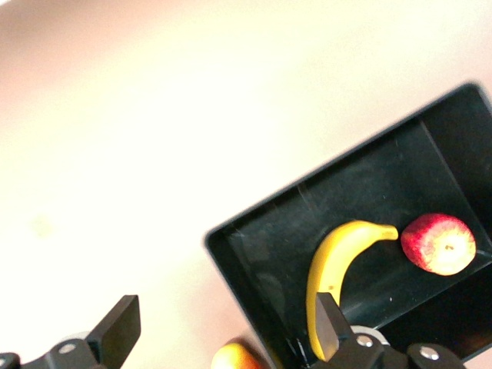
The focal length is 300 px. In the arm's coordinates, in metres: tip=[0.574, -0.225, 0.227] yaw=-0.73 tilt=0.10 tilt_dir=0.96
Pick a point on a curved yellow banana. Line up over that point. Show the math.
Curved yellow banana: at (332, 257)
Where the gripper would land: (243, 236)
Error right in the image ≈ 0.108 m
Error up in the image ≈ -0.020 m
Image right, in the arm's axes = (cos(yaw), sin(yaw)) = (cos(-0.73), sin(-0.73)) = (0.745, -0.667)
Image up, in the arm's axes = (-sin(yaw), cos(yaw)) = (0.667, 0.745)
Move = error right × image right + error up × image up = 0.108 × (0.745, -0.667) + (-0.020) × (0.667, 0.745) = (0.067, -0.087) m
Goal = tip + move = (0.574, -0.225) + (0.067, -0.087) = (0.641, -0.312) m
Distance to move = √(0.067² + (-0.087)²) = 0.110 m
Lined up already (within 0.02 m)? 0.110 ≥ 0.02, so no
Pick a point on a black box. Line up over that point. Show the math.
Black box: at (254, 254)
Where the gripper would land: (243, 236)
Error right in the image ≈ 0.015 m
Error up in the image ≈ -0.023 m
Image right, in the arm's axes = (cos(yaw), sin(yaw)) = (cos(-0.73), sin(-0.73)) = (0.745, -0.667)
Image up, in the arm's axes = (-sin(yaw), cos(yaw)) = (0.667, 0.745)
Move = error right × image right + error up × image up = 0.015 × (0.745, -0.667) + (-0.023) × (0.667, 0.745) = (-0.004, -0.027) m
Goal = tip + move = (0.574, -0.225) + (-0.004, -0.027) = (0.570, -0.252) m
Distance to move = √((-0.004)² + (-0.027)²) = 0.027 m
Lined up already (within 0.02 m)? 0.027 ≥ 0.02, so no
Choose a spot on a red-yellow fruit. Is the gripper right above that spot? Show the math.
Red-yellow fruit: at (234, 358)
Where the gripper would land: (243, 236)
Error right in the image ≈ -0.012 m
Error up in the image ≈ -0.141 m
Image right, in the arm's axes = (cos(yaw), sin(yaw)) = (cos(-0.73), sin(-0.73)) = (0.745, -0.667)
Image up, in the arm's axes = (-sin(yaw), cos(yaw)) = (0.667, 0.745)
Move = error right × image right + error up × image up = -0.012 × (0.745, -0.667) + (-0.141) × (0.667, 0.745) = (-0.103, -0.097) m
Goal = tip + move = (0.574, -0.225) + (-0.103, -0.097) = (0.471, -0.322) m
Distance to move = √((-0.103)² + (-0.097)²) = 0.141 m
Lined up (within 0.02 m)? 0.141 ≥ 0.02, so no
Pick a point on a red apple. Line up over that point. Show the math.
Red apple: at (438, 244)
Where the gripper would land: (243, 236)
Error right in the image ≈ 0.221 m
Error up in the image ≈ -0.004 m
Image right, in the arm's axes = (cos(yaw), sin(yaw)) = (cos(-0.73), sin(-0.73)) = (0.745, -0.667)
Image up, in the arm's axes = (-sin(yaw), cos(yaw)) = (0.667, 0.745)
Move = error right × image right + error up × image up = 0.221 × (0.745, -0.667) + (-0.004) × (0.667, 0.745) = (0.162, -0.150) m
Goal = tip + move = (0.574, -0.225) + (0.162, -0.150) = (0.736, -0.375) m
Distance to move = √(0.162² + (-0.150)²) = 0.221 m
Lined up already (within 0.02 m)? 0.221 ≥ 0.02, so no
